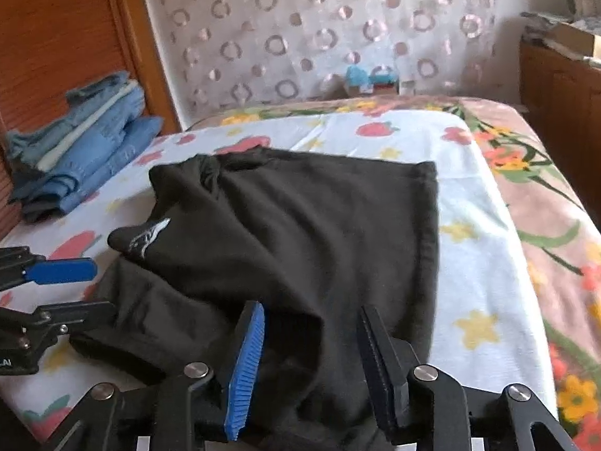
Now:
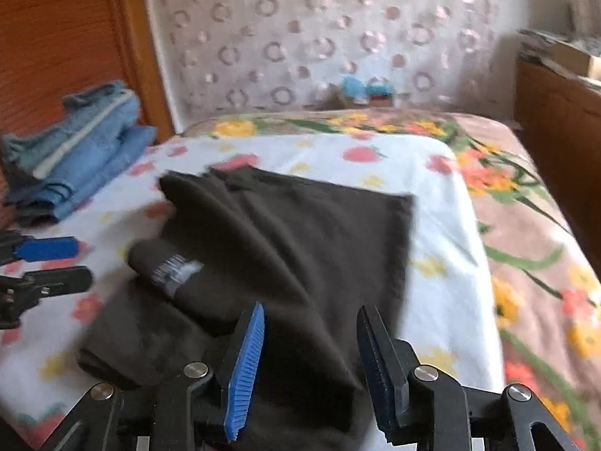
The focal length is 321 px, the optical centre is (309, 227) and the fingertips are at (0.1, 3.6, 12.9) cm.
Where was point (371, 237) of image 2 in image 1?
[396, 205]
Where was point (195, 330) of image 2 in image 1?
[207, 311]
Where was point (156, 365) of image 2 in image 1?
[168, 346]
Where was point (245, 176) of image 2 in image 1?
[259, 155]
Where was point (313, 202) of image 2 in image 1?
[331, 174]
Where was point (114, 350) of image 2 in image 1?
[123, 335]
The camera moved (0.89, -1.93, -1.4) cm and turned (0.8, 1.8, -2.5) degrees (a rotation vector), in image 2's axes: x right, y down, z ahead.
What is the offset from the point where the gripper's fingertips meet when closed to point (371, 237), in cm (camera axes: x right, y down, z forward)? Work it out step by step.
Same point in image 1: (396, 205)
Lens distortion: small
Without the rotation = (396, 205) rotated by (-0.8, -1.8, 2.5) degrees = (386, 213)
Disparity in y = 213 - 237 = -24 px
Pixels from centre = 213 - 227 = -14 px
Depth = (focal length * move down - pixels from centre * move ahead) / disparity = (321 * (-1.93) - (-14) * (-1.4)) / (-24) = (-619.53 - 19.6) / (-24) = -639.13 / (-24) = 26.6 cm
Right of the camera ≈ 5.3 cm
Down from the camera ≈ 0.9 cm
Offset = (right, down, depth) - fingertips = (5.3, 0.9, 26.6) - (0.1, 3.6, 12.9) = (5.2, -2.7, 13.7) cm
Between the fingers? no
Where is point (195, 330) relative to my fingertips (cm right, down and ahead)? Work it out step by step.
Same point in image 1: (207, 311)
Lens distortion: too large to triangulate
Estimated depth ≈ 17.8 cm
Right of the camera ≈ -6.8 cm
Down from the camera ≈ 6.2 cm
Offset = (right, down, depth) - fingertips = (-6.8, 6.2, 17.8) - (0.1, 3.6, 12.9) = (-6.9, 2.6, 4.9) cm
Between the fingers? no
